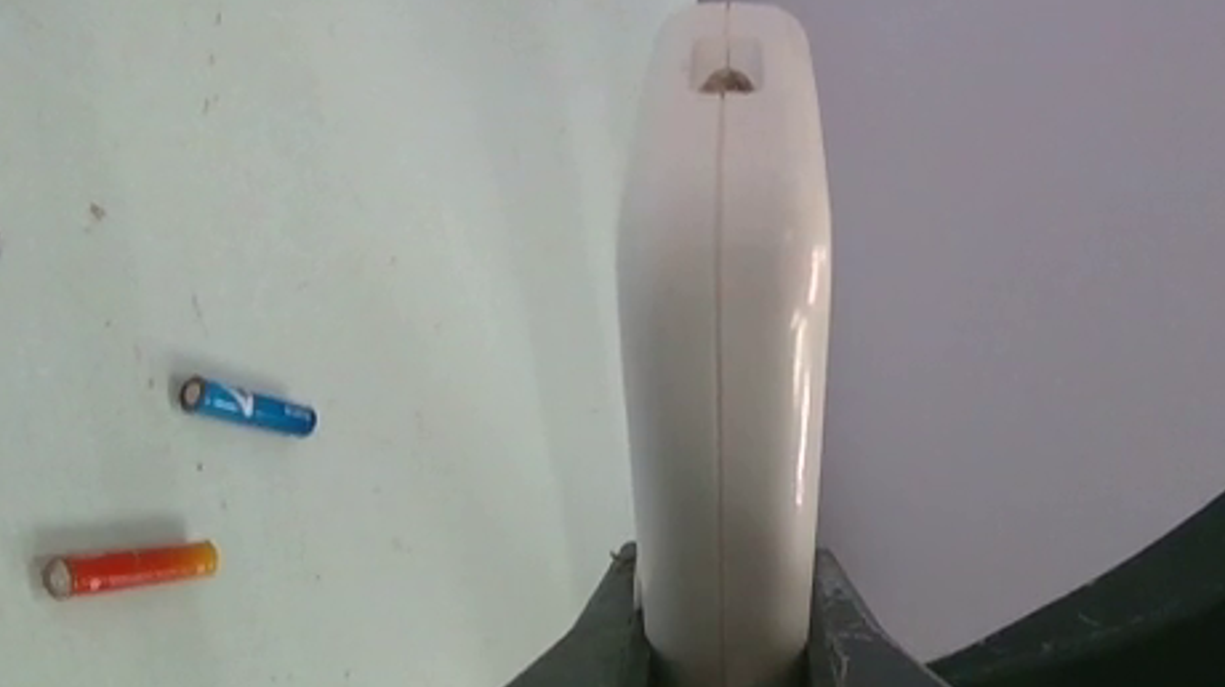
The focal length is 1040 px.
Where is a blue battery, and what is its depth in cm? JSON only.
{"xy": [209, 398], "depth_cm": 29.0}
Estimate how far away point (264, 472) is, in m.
0.316
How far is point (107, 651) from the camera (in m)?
0.260
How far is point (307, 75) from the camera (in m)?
0.358
